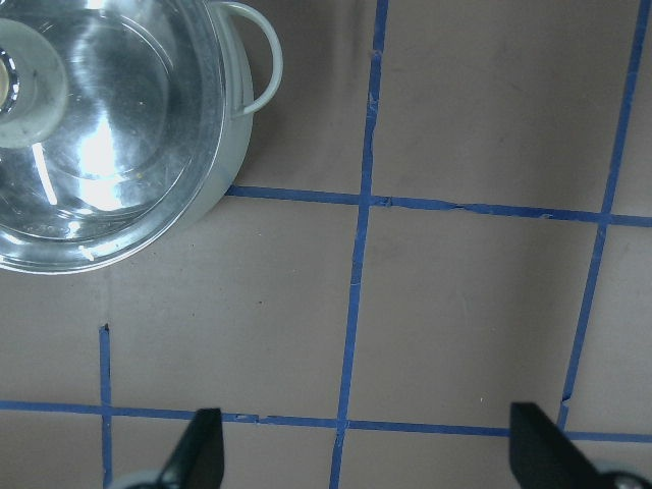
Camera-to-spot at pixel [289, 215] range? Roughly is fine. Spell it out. four hundred fifty-two millimetres
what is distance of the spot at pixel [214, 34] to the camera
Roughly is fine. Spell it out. two hundred ninety-eight millimetres
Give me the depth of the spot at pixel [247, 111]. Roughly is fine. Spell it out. three hundred fourteen millimetres
